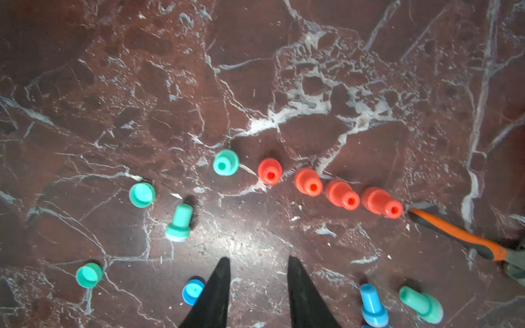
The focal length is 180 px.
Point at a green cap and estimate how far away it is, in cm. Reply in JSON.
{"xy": [88, 272], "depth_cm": 22.9}
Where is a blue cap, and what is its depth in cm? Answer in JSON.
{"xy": [192, 290], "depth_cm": 22.8}
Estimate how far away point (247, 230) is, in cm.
22.3
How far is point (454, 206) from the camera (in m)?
0.217
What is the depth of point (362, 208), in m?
0.218
